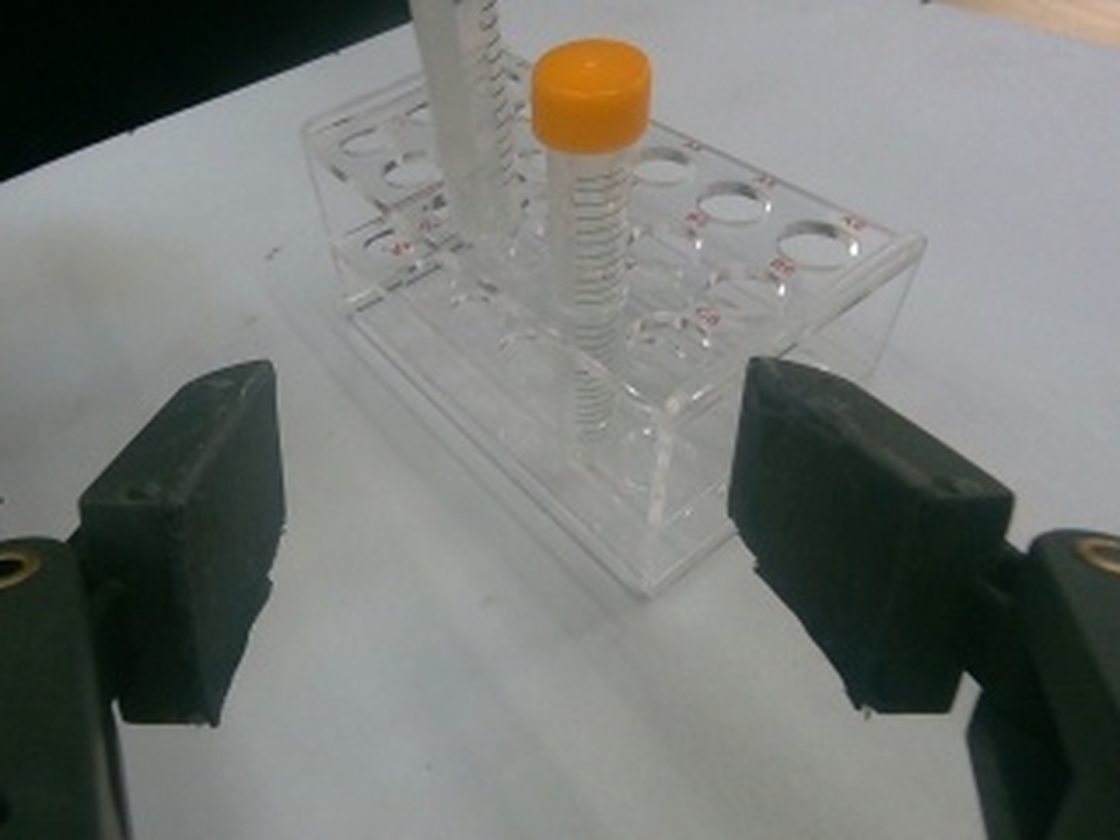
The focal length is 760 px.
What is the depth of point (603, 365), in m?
0.161
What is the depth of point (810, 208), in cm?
18.1
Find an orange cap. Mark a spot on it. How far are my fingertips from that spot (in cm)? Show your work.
Where the fingertips would meet: at (514, 463), depth: about 11.2 cm
Orange cap: at (593, 75), depth: about 12.9 cm
Forward = object depth - fingertip depth = 12.9 - 11.2 = 1.7 cm
Right of the fingertips: about 1.5 cm
Down from the fingertips: about -6.5 cm
Straight-line distance = sqrt(forward^2 + right^2 + down^2) = sqrt(1.7^2 + 1.5^2 + (-6.5)^2) = 6.9 cm
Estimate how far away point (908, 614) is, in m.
0.071
